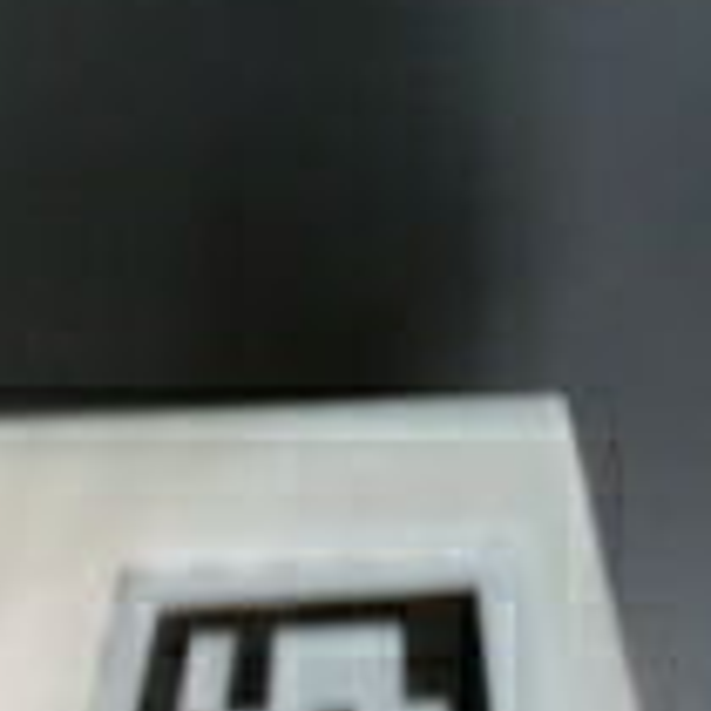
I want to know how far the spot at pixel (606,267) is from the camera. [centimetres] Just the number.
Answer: 9.3
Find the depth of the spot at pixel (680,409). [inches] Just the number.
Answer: 3.8
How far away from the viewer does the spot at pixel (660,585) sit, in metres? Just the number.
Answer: 0.100
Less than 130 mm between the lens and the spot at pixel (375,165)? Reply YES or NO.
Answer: YES
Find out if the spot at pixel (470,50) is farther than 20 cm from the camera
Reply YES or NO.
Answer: NO
